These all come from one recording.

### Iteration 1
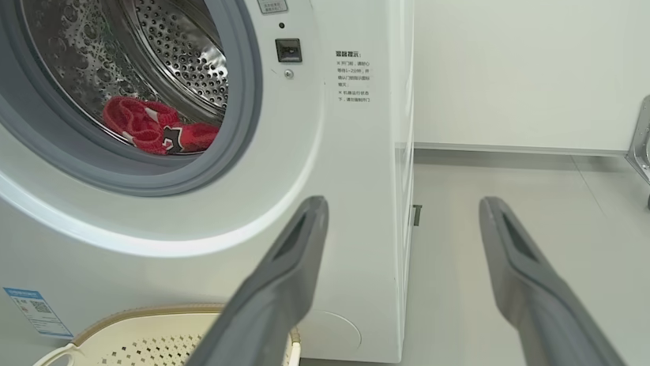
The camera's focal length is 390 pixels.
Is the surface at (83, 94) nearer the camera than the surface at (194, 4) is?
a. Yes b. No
a.
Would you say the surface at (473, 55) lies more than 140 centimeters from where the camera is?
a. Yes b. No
b.
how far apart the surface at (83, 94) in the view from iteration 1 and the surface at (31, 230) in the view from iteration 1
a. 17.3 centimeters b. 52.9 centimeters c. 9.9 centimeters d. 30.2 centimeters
a.

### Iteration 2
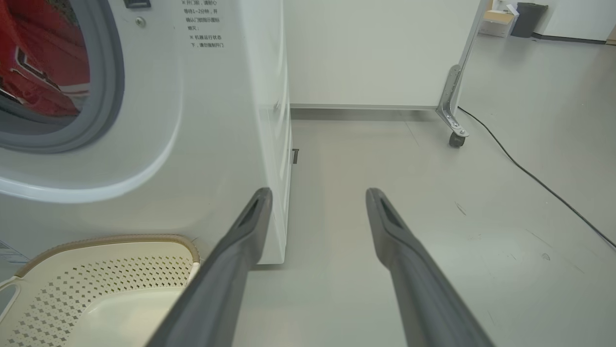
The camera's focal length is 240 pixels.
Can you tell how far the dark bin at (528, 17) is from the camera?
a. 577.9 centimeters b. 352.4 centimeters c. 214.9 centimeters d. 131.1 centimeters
c.
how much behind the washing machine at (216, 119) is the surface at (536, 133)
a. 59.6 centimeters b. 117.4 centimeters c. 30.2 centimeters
a.
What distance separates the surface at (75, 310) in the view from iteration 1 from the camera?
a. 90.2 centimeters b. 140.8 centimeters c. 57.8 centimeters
c.

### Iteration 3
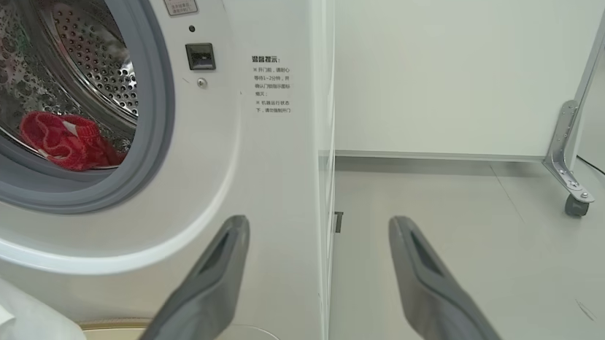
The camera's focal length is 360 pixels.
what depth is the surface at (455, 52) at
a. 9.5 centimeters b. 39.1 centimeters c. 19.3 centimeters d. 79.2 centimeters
d.
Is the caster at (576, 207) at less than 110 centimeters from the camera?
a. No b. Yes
b.

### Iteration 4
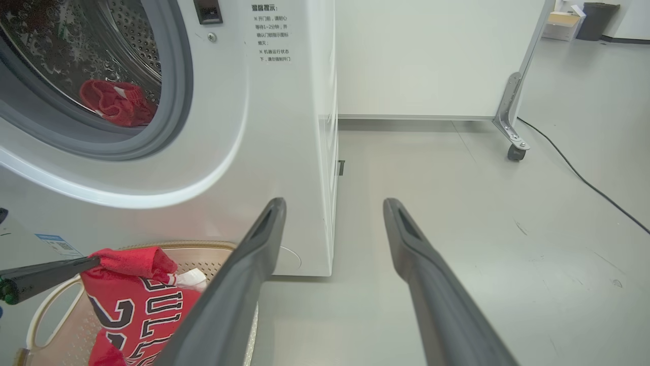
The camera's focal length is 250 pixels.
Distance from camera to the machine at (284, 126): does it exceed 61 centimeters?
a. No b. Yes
a.
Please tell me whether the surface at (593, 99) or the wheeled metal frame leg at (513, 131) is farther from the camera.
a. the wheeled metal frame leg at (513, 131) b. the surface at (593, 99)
b.
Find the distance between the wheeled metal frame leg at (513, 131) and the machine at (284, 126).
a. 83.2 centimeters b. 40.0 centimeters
a.

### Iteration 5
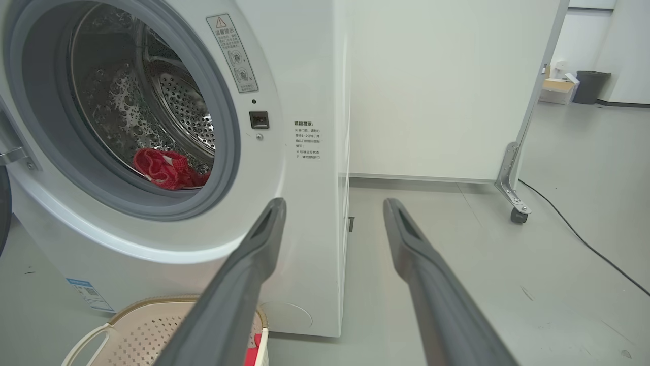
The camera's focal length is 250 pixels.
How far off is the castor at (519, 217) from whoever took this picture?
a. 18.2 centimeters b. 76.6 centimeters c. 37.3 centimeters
b.
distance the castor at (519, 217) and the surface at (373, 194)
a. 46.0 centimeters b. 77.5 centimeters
a.
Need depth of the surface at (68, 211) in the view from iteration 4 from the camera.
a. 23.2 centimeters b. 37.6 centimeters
b.
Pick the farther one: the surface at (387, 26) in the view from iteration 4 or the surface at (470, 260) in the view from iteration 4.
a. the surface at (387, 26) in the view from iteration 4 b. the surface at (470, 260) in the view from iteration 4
a.
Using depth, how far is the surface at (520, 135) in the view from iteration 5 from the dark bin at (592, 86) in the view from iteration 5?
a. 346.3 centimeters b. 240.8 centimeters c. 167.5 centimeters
b.
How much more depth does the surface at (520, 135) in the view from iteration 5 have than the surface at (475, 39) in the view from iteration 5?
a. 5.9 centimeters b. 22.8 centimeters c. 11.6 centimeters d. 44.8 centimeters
c.
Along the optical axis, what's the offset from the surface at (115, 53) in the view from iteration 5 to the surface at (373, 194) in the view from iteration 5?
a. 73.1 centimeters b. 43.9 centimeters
b.
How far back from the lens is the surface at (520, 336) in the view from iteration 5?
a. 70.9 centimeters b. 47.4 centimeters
b.
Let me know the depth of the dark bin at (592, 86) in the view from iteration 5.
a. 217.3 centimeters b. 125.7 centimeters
a.
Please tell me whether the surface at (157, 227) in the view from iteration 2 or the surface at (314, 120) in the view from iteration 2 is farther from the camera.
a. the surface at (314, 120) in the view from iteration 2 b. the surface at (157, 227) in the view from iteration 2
a.
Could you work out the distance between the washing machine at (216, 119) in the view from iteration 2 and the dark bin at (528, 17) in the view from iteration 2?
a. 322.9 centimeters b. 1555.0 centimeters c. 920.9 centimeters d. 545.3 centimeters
a.
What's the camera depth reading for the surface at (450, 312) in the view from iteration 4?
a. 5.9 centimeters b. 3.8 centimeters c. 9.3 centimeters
a.
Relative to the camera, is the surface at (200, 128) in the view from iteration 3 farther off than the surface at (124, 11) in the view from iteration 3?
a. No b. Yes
b.
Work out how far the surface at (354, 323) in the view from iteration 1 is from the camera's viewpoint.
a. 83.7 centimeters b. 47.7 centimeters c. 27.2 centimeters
b.
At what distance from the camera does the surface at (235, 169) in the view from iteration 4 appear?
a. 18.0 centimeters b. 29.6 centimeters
b.
